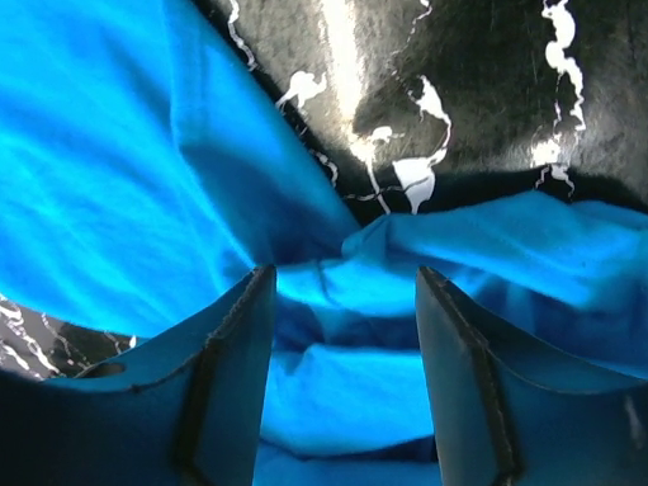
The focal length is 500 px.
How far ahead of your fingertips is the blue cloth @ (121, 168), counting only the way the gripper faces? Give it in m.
0.065 metres
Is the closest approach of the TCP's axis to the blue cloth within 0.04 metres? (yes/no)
no
